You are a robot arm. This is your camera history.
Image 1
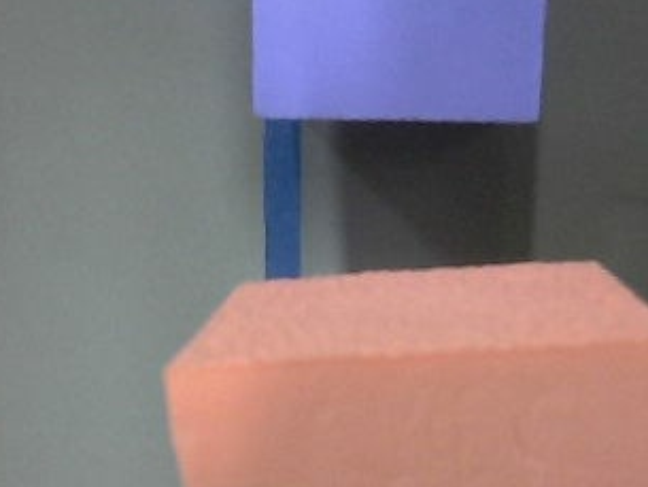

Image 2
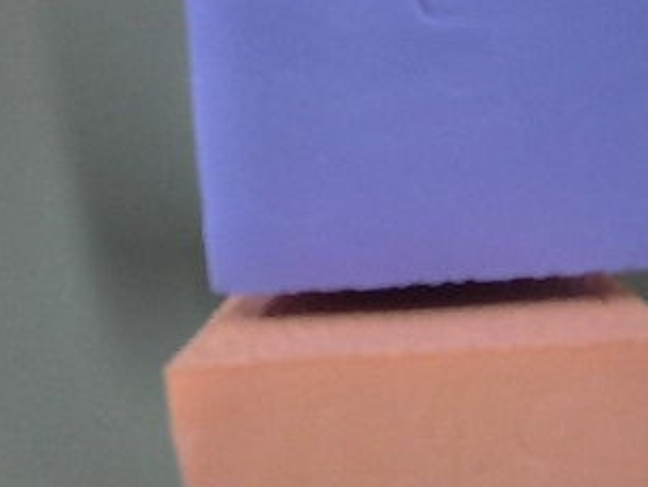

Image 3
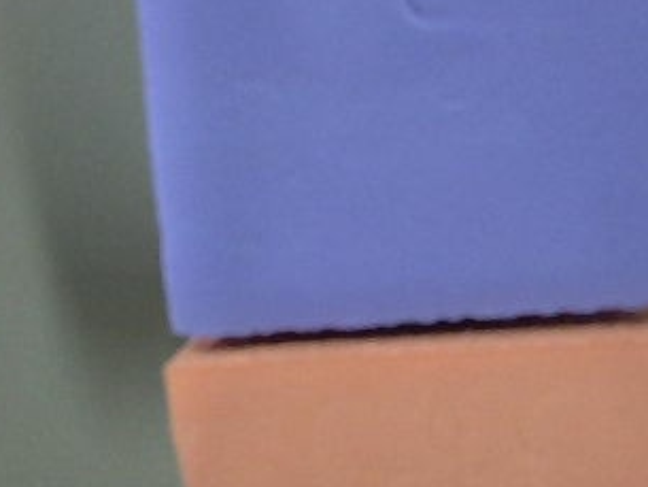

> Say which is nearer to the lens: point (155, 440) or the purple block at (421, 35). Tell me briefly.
the purple block at (421, 35)
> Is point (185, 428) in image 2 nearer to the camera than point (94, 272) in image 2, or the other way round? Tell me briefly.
It's point (185, 428) in image 2.
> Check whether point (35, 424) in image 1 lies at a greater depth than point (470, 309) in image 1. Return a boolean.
true
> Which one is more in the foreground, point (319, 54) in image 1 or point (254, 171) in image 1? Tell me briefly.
Point (319, 54) in image 1 is closest.
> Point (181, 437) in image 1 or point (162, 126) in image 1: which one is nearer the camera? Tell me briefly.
Point (181, 437) in image 1, by the look of it.
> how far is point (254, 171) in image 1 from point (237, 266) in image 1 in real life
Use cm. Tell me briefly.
That's roughly 2.6 cm.
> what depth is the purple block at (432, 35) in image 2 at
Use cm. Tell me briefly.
Looks like 10.7 cm.
